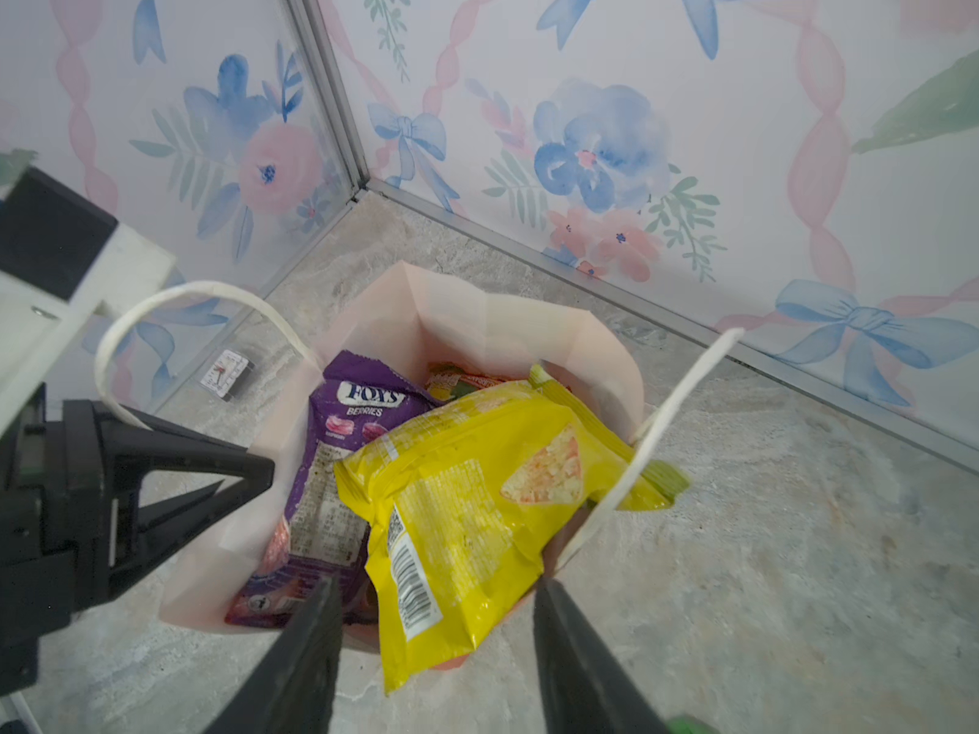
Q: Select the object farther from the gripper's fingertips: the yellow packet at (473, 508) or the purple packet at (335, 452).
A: purple packet
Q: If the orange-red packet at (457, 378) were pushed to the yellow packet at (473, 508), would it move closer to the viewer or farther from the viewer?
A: closer
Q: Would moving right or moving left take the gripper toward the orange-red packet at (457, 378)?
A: right
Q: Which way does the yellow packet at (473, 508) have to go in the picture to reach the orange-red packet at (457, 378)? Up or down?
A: up
